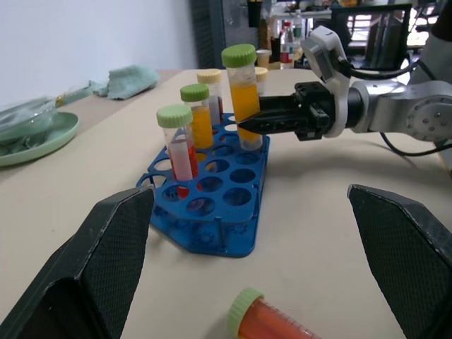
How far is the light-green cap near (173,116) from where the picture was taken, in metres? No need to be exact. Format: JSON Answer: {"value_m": 0.27}
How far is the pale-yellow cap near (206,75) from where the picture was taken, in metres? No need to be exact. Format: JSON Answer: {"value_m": 0.39}
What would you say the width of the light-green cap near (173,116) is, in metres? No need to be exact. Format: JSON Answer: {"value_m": 0.03}
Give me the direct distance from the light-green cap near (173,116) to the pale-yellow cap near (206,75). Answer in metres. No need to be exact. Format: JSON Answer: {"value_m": 0.15}
